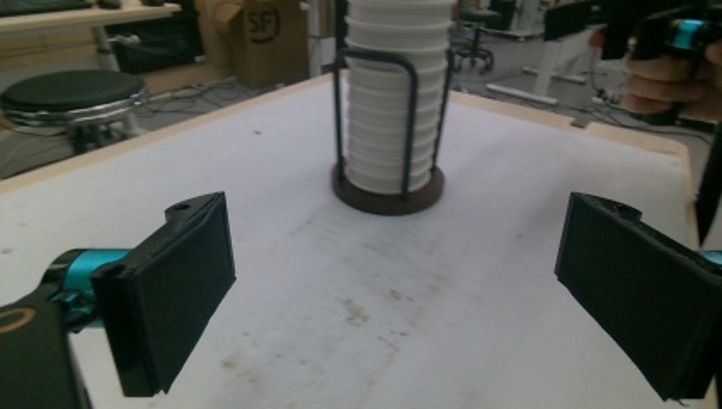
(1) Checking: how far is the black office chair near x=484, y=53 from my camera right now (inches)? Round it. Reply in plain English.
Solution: Depth: 122 in.
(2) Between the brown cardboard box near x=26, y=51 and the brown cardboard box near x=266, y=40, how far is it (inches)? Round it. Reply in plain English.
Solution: Roughly 49 in in a straight line.
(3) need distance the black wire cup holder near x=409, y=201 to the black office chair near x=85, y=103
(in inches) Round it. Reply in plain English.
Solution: About 36 in, straight-line.
